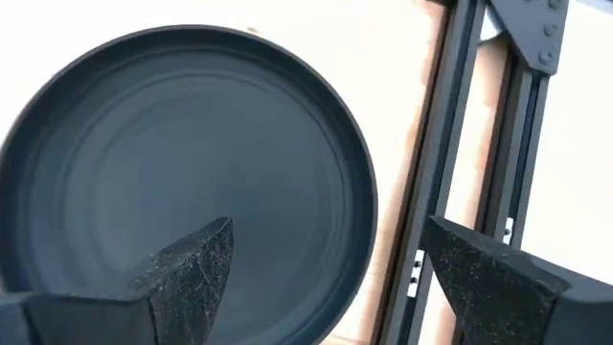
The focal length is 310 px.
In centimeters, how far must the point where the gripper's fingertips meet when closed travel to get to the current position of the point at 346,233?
10.1

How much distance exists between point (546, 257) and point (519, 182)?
0.059 meters

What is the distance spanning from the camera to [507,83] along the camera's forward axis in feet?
0.759

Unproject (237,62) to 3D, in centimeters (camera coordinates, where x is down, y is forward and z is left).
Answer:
(-7.2, 20.2, 4.3)

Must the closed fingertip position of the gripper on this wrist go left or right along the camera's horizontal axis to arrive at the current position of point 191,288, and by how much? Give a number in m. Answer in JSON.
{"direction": "left", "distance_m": 0.038}

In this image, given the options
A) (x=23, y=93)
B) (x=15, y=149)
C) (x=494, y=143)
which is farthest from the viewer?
(x=494, y=143)

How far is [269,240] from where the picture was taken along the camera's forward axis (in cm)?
20.0

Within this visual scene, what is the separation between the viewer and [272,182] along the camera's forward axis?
20.4 cm

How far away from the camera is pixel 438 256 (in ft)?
0.329

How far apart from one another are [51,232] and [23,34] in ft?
0.405

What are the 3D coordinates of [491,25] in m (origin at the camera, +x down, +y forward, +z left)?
(-0.112, 0.231, -0.141)

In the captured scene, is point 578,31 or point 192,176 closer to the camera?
point 192,176

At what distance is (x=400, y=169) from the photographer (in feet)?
0.729

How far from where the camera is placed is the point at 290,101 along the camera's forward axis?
0.694 ft

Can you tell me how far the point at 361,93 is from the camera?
22.3cm

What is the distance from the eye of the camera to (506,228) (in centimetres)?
21.2

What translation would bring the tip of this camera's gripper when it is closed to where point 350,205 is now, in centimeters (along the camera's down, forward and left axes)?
(0.2, 10.0, -2.0)

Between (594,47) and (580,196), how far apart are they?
0.404ft

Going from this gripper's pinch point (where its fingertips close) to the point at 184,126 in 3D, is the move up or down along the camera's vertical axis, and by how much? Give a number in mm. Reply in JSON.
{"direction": "up", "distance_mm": 49}

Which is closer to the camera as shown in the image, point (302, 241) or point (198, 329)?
point (198, 329)

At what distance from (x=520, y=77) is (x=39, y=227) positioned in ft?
1.074

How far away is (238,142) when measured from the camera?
20.3 centimetres

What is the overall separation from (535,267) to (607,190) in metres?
0.258

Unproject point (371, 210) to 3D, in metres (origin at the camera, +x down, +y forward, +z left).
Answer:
(0.023, 0.200, -0.043)

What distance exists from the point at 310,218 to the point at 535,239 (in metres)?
0.164

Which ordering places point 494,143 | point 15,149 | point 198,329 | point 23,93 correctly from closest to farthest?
point 198,329, point 15,149, point 23,93, point 494,143

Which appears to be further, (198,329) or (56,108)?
(56,108)
